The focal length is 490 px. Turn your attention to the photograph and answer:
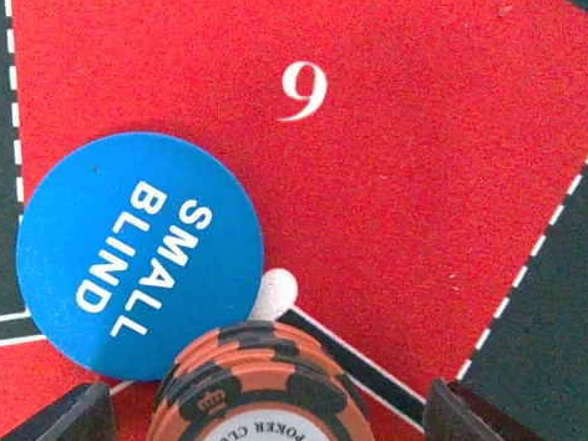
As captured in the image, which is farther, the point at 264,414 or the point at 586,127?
the point at 586,127

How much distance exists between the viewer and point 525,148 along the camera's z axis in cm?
10.6

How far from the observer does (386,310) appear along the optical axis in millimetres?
102

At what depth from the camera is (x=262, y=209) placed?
10.0 cm

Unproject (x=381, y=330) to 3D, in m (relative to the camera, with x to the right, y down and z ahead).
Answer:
(0.018, 0.023, 0.101)

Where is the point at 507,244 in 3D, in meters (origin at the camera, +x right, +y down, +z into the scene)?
(0.045, 0.005, 0.105)

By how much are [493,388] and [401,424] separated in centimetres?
2.1

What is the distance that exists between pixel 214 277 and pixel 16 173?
46mm

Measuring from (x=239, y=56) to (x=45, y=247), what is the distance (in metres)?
0.06

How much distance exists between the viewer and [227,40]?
101 millimetres

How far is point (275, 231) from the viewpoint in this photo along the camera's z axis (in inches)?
3.93

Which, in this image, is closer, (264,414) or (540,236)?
(264,414)

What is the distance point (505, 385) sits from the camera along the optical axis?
0.10 m

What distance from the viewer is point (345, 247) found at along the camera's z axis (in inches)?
3.98

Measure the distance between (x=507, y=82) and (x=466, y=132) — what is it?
0.046 feet

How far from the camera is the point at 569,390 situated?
105 millimetres

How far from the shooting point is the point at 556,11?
108 mm

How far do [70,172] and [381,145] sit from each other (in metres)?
0.06

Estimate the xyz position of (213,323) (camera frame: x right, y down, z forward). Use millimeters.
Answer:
(-16, 20, 95)

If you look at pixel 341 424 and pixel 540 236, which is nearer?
pixel 341 424

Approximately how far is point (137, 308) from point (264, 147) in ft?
0.14
